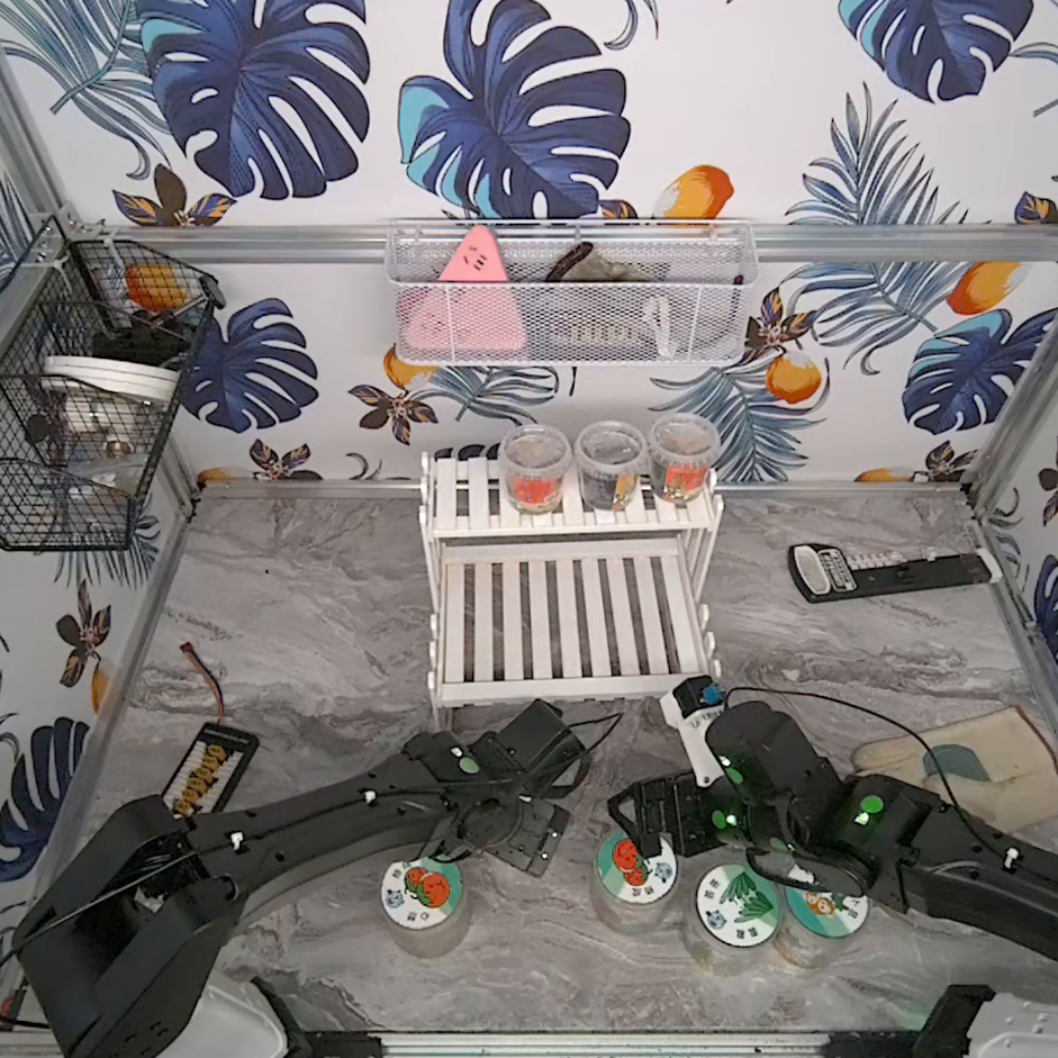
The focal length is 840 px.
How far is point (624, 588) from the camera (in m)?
0.963
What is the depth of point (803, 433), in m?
1.214
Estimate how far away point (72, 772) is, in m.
0.999
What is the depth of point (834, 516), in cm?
121.4
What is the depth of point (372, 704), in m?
1.024
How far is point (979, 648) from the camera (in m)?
1.072
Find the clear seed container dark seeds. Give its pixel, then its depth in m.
(611, 452), 0.801 m
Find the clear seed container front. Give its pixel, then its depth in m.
(534, 458), 0.795 m
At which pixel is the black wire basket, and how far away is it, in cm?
(45, 435), 94.4 cm
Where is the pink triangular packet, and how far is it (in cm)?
(471, 308), 96.2 cm
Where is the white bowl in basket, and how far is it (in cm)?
(130, 379), 81.3 cm
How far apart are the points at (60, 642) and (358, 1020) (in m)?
0.550
